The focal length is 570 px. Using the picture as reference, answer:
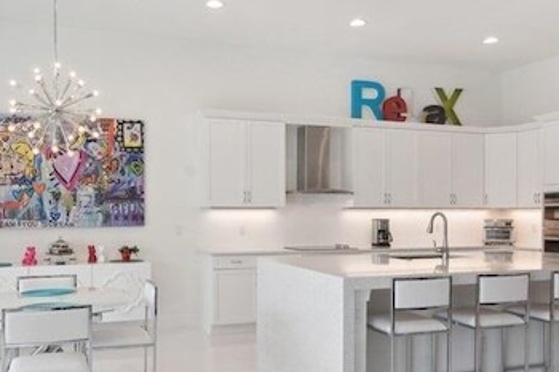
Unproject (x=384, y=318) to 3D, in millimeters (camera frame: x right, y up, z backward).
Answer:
(674, -860, -3681)

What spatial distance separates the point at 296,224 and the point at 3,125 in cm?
348

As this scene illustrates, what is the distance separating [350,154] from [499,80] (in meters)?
2.81

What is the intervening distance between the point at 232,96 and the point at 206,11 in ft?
4.32

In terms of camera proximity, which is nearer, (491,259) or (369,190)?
(491,259)

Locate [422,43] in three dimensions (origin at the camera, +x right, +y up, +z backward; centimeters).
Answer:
(170, 169, -697)

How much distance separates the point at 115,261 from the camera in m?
6.14

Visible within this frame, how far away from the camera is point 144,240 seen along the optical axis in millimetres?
6425

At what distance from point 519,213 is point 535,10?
2.99 metres

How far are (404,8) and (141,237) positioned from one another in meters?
3.70

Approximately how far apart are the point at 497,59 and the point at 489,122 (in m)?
0.92

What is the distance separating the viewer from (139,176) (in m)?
6.43

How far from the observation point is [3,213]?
19.4ft

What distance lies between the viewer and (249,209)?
6.87 meters

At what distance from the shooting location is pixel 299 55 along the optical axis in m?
7.25

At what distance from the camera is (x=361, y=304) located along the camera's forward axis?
3.49 m

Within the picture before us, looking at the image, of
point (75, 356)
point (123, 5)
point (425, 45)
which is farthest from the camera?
point (425, 45)

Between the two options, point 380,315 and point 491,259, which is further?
point 491,259

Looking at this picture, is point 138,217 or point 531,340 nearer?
point 531,340

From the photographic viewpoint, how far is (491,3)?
5672 millimetres

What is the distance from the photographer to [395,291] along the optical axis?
3487 millimetres

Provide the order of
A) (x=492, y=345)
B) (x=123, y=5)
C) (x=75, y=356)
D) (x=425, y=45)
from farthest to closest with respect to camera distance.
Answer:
(x=425, y=45) > (x=123, y=5) > (x=492, y=345) > (x=75, y=356)

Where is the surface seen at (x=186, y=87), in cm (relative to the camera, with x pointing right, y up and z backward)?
(-109, 115, -671)
